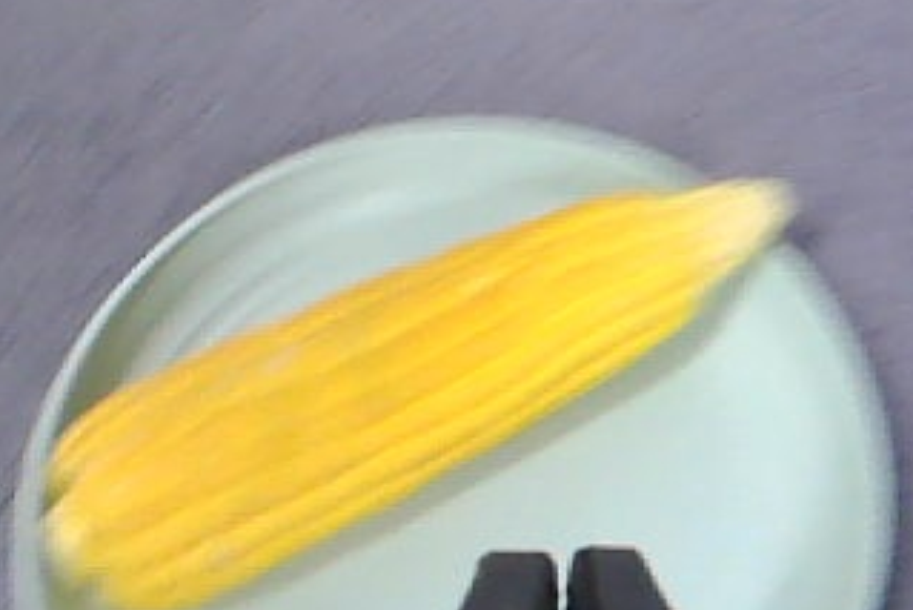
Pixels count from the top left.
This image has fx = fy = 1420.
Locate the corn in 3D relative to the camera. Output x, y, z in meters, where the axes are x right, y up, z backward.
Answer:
(-0.059, -0.030, -0.300)
